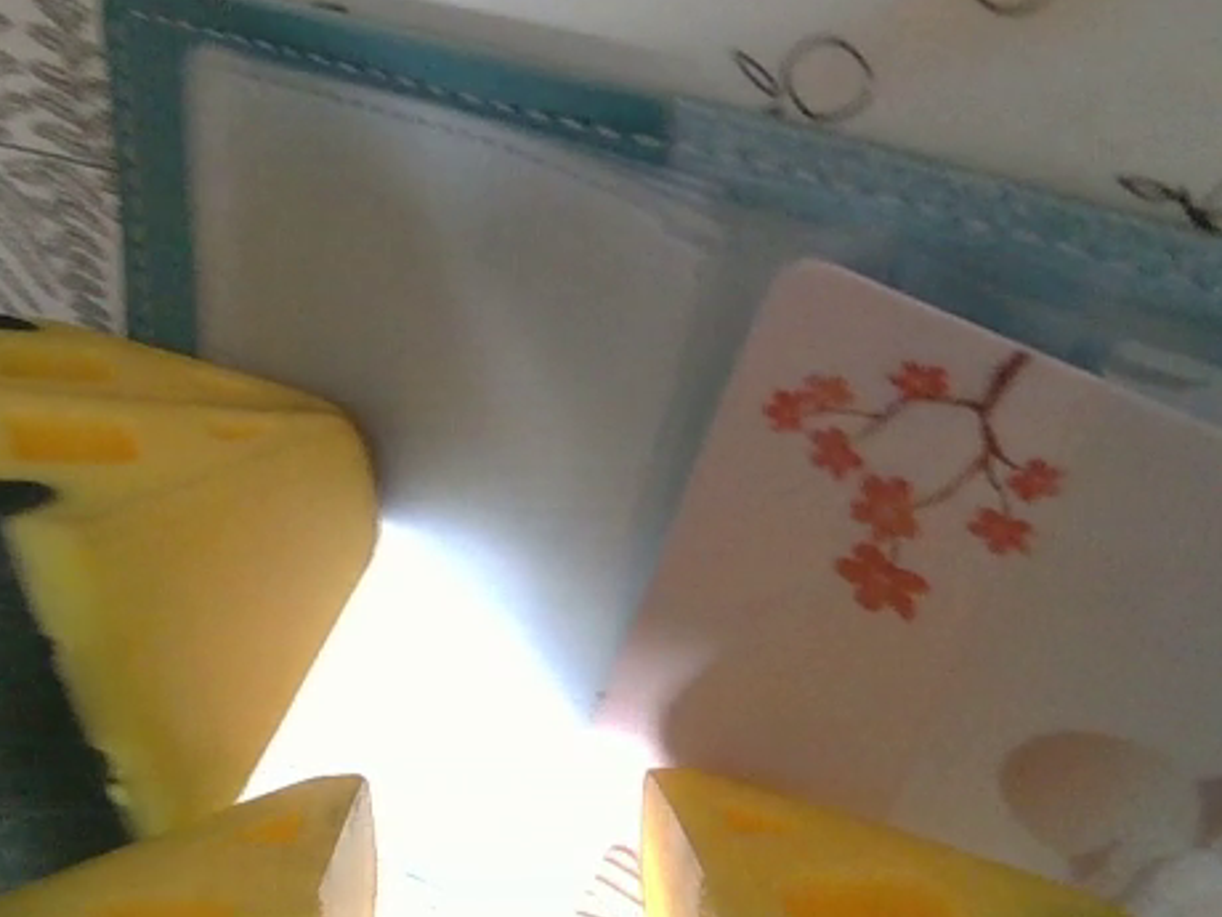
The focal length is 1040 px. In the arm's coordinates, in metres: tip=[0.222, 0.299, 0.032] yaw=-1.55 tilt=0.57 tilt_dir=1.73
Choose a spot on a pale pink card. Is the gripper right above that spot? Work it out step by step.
Pale pink card: at (981, 602)
Where the gripper would land: (609, 683)
Gap right in the image ≈ 0.032 m
Gap up in the image ≈ 0.024 m
Image right, in the arm's axes = (cos(yaw), sin(yaw)) = (cos(-1.55), sin(-1.55)) = (0.021, -1.000)
Image up, in the arm's axes = (-sin(yaw), cos(yaw)) = (1.000, 0.021)
Move = gap right × image right + gap up × image up = 0.032 × (0.021, -1.000) + 0.024 × (1.000, 0.021) = (0.025, -0.031) m
Target = tip + move = (0.222, 0.299) + (0.025, -0.031) = (0.247, 0.268) m
Distance to move = √(0.025² + (-0.031)²) = 0.040 m
Lined up (within 0.02 m)? 0.040 ≥ 0.02, so no
